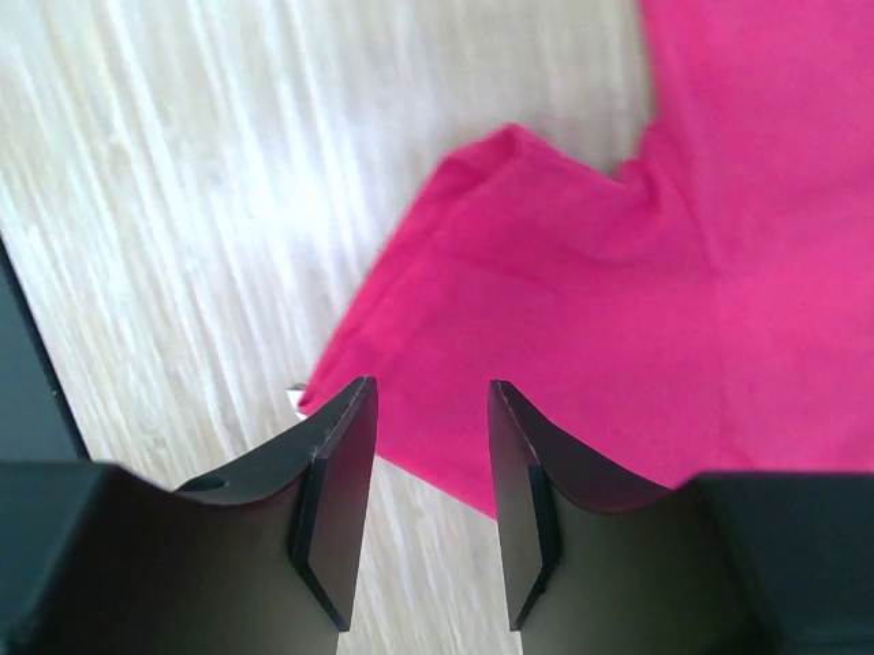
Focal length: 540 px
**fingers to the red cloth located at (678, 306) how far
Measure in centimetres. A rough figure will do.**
12

